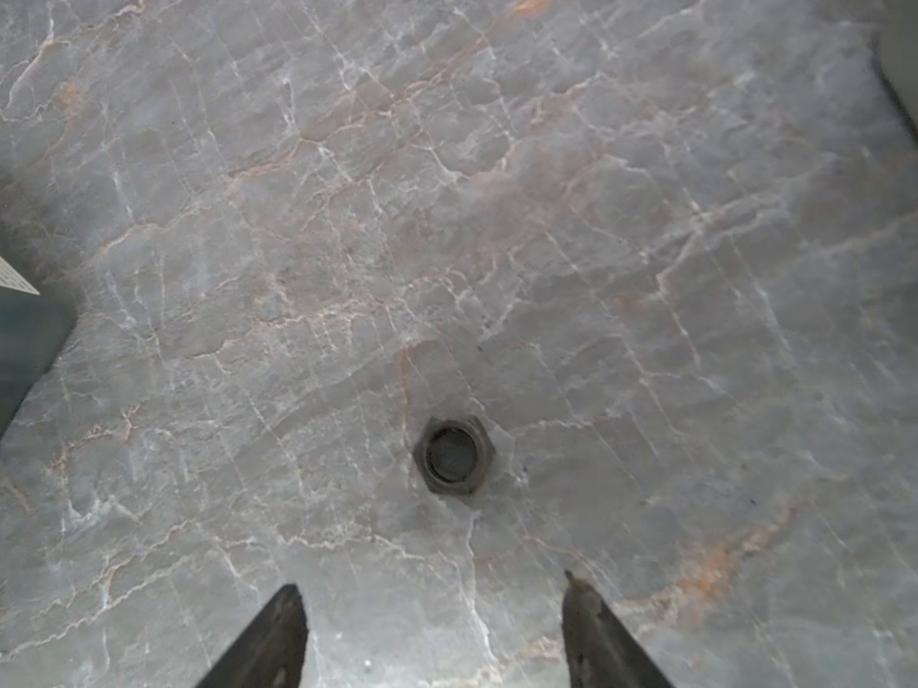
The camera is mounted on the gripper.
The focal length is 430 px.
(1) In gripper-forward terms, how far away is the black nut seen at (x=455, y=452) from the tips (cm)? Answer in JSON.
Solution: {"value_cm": 4.2}
